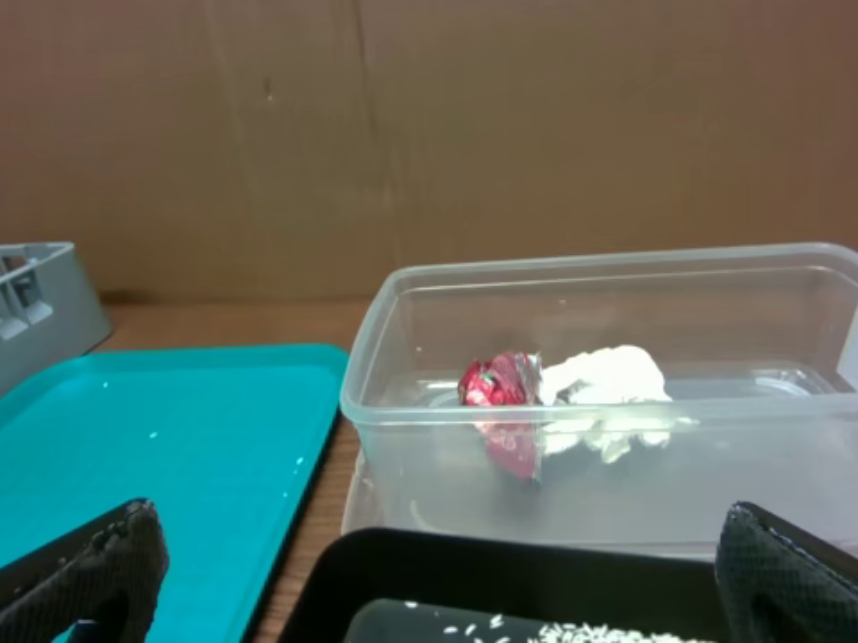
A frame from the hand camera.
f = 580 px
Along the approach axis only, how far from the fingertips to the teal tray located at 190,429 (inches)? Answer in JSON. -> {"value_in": 12}
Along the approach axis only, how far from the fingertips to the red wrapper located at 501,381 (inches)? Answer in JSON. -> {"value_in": 11}
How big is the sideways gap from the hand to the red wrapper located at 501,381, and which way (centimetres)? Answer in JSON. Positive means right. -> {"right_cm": 4}
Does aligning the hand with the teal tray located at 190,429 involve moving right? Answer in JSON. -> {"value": false}
